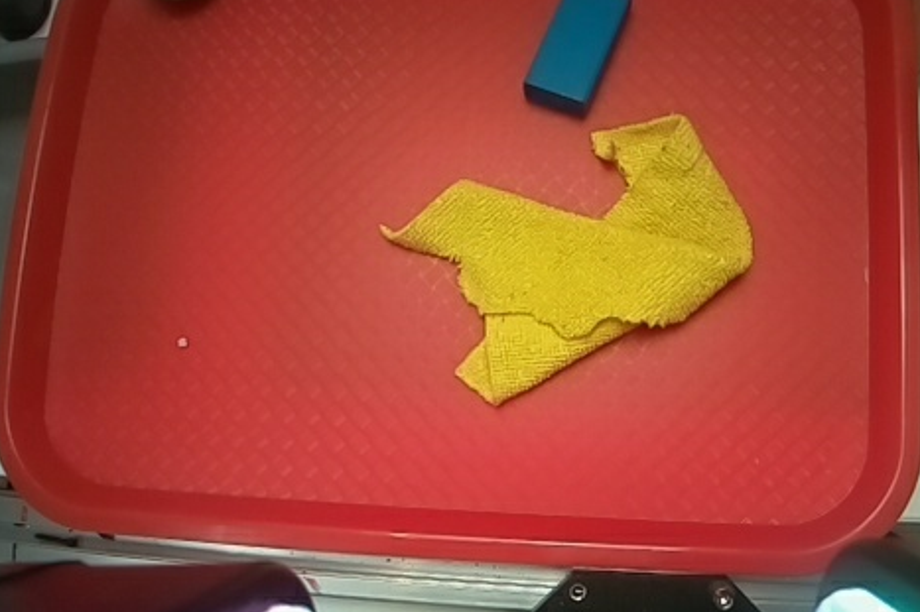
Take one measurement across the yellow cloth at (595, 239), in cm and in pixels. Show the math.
True size ≈ 12.7 cm
Opposite edges: (468, 298), (724, 181)
Size in the image = √((724 − 468)² + (298 − 181)²) = 281 px
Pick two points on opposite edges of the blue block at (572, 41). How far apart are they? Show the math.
True size ≈ 3.1 cm
Opposite edges: (548, 31), (609, 57)
Size in the image = √((609 − 548)² + (57 − 31)²) = 66 px
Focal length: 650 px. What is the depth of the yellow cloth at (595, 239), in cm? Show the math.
Depth = focal length × true size / size in the image = 650 × 12.7 / 281 = 29.4 cm
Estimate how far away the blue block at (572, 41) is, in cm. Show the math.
Depth = focal length × true size / size in the image = 650 × 3.1 / 66 = 30.5 cm
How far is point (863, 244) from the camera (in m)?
0.30
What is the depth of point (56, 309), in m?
0.30
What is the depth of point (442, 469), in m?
0.29
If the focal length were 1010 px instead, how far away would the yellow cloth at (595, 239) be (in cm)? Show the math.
Depth = focal length × true size / size in the image = 1010 × 12.7 / 281 = 45.6 cm
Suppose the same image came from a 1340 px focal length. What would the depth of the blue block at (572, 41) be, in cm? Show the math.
Depth = focal length × true size / size in the image = 1340 × 3.1 / 66 = 62.9 cm
